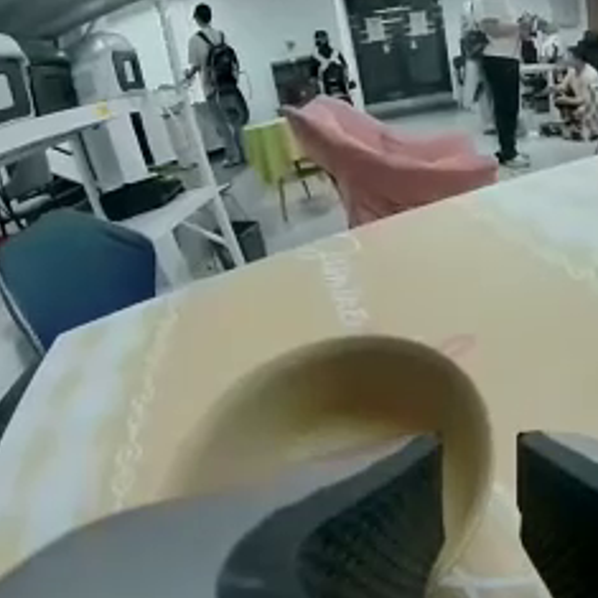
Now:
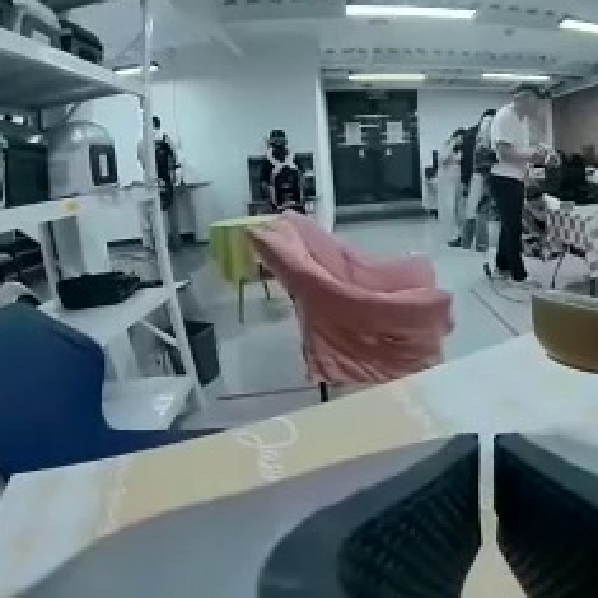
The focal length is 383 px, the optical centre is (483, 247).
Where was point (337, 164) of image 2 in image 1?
[362, 62]
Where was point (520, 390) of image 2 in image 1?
[592, 195]
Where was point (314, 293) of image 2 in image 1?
[356, 167]
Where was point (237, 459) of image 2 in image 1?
[297, 278]
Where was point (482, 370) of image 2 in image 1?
[548, 183]
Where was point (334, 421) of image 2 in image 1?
[399, 230]
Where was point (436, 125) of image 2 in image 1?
[463, 10]
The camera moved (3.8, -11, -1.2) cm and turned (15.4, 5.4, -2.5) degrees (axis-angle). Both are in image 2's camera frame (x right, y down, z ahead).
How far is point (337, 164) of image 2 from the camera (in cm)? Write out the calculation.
Same point in image 1: (362, 62)
Lens distortion: too large to triangulate
Estimated depth ≈ 513.6 cm
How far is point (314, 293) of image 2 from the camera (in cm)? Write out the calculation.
Same point in image 1: (356, 167)
Lens distortion: too large to triangulate
Estimated depth ≈ 120.2 cm
